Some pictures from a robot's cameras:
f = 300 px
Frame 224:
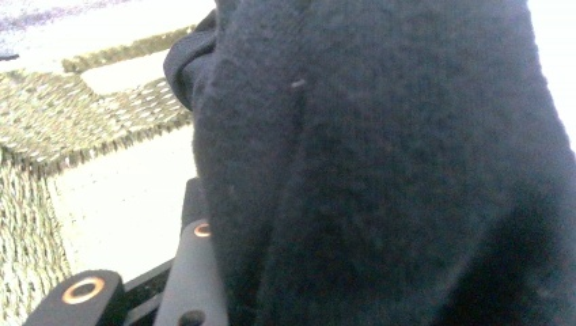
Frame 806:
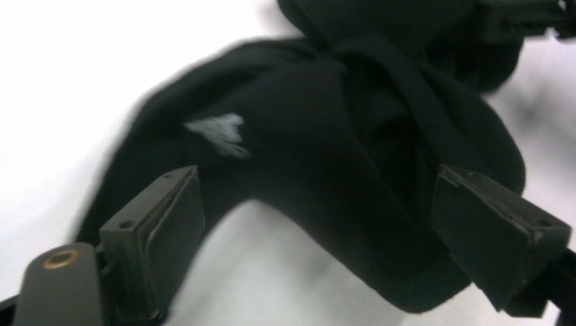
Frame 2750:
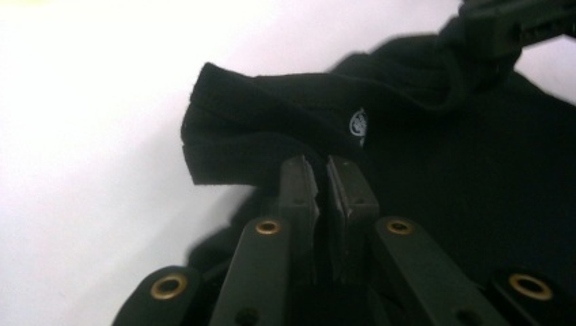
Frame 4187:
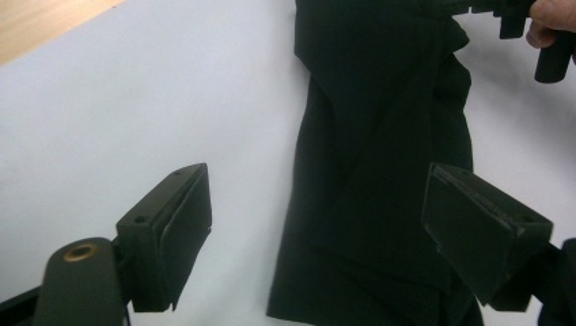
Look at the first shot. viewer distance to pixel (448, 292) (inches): 2.0
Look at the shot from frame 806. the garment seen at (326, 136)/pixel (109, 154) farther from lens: pixel (109, 154)
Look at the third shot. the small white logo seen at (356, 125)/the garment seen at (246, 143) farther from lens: small white logo
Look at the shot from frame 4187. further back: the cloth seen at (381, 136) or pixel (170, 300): cloth seen at (381, 136)
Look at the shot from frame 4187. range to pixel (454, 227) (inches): 3.2
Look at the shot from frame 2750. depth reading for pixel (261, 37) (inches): 10.3
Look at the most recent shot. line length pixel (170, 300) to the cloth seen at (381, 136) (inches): 8.4
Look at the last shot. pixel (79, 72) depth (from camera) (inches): 9.2
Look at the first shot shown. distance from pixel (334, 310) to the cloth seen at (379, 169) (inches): 1.0
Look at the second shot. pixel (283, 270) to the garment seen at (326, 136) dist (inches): 3.0
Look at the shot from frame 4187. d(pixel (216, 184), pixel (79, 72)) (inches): 5.6
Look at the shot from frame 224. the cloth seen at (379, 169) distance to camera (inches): 1.9
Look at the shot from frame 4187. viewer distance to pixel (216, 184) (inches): 8.7
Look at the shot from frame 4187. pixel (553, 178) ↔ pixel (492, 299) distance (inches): 11.9
